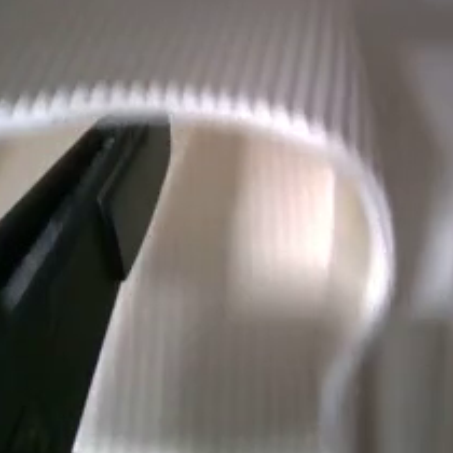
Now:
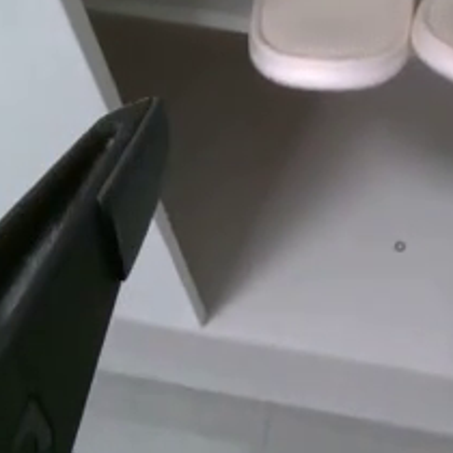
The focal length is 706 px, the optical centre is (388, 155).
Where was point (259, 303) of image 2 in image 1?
out of view
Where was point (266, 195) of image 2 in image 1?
out of view
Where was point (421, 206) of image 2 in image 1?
out of view
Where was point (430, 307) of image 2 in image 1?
out of view
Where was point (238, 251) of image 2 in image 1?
out of view
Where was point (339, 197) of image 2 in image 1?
out of view
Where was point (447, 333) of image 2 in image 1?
out of view
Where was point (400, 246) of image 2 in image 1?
out of view
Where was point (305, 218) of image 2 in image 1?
out of view
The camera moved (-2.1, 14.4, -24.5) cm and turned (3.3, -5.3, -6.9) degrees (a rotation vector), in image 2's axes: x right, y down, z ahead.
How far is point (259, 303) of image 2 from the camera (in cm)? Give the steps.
Match in image 1: out of view, so can't triangulate
Estimated depth ≈ 44.4 cm
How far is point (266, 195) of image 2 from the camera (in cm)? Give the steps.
Match in image 1: out of view, so can't triangulate
Estimated depth ≈ 48.6 cm
